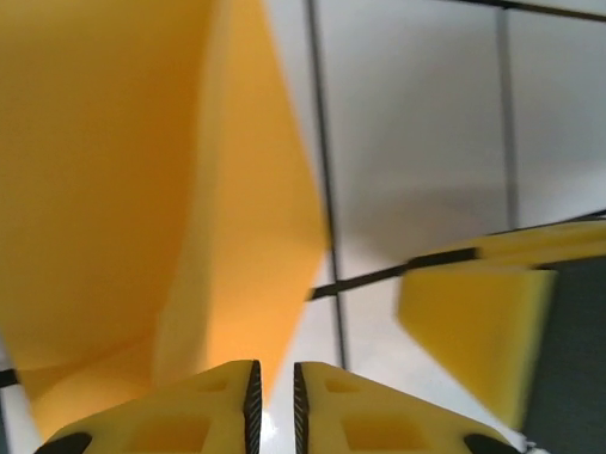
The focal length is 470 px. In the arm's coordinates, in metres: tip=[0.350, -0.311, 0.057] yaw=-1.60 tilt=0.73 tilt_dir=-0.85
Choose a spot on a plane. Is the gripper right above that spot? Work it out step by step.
Plane: pixel (108, 136)
Where the gripper would land: (191, 335)
Offset right in the image ≈ -0.023 m
Offset up in the image ≈ 0.052 m
Image right, in the arm's axes = (cos(yaw), sin(yaw)) = (cos(-1.60), sin(-1.60)) = (-0.029, -1.000)
Image up, in the arm's axes = (-sin(yaw), cos(yaw)) = (1.000, -0.029)
Move = offset right × image right + offset up × image up = -0.023 × (-0.029, -1.000) + 0.052 × (1.000, -0.029) = (0.053, 0.021) m
Goal = tip + move = (0.350, -0.311) + (0.053, 0.021) = (0.403, -0.290) m
Distance to move = √(0.053² + 0.021²) = 0.057 m
Lined up (within 0.02 m)? 0.057 ≥ 0.02, so no
